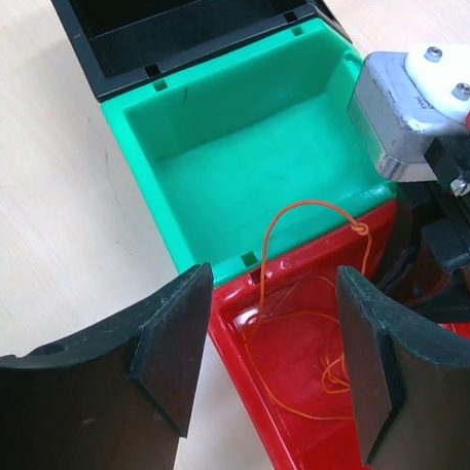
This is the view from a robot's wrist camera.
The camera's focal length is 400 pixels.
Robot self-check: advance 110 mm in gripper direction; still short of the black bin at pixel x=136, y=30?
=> yes
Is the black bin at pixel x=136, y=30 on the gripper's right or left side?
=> left
